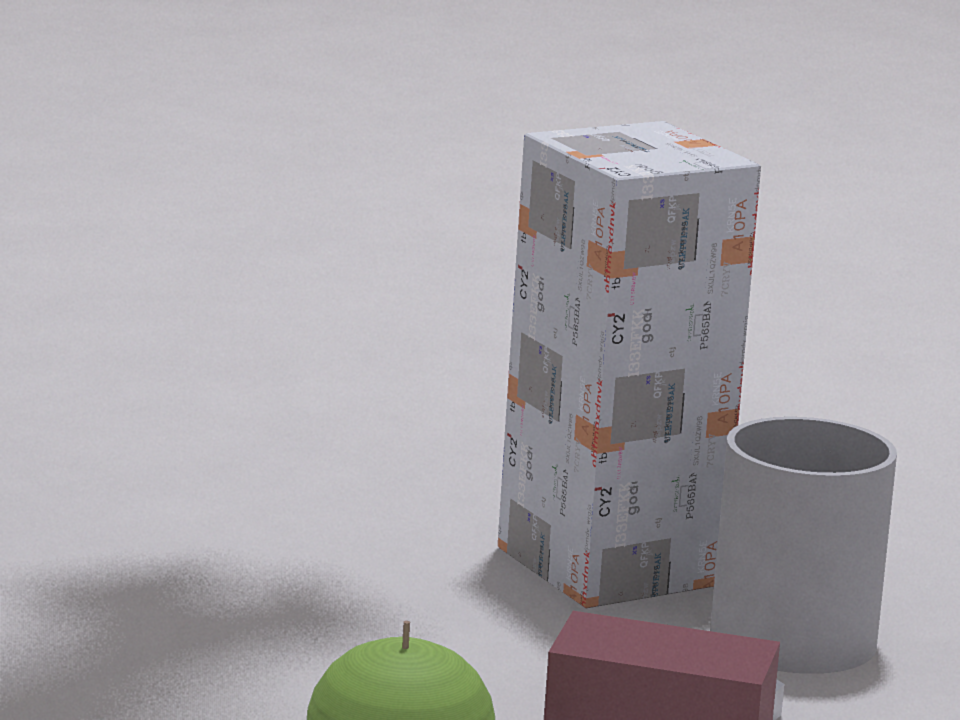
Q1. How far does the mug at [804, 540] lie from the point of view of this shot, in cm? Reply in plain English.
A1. About 136 cm.

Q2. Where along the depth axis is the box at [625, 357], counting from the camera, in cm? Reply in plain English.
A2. Around 140 cm.

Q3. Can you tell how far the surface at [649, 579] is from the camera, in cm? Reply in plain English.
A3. It's about 145 cm away.

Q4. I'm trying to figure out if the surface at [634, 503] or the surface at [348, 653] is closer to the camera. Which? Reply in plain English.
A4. The surface at [348, 653] is closest.

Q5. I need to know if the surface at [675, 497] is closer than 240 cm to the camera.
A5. Yep

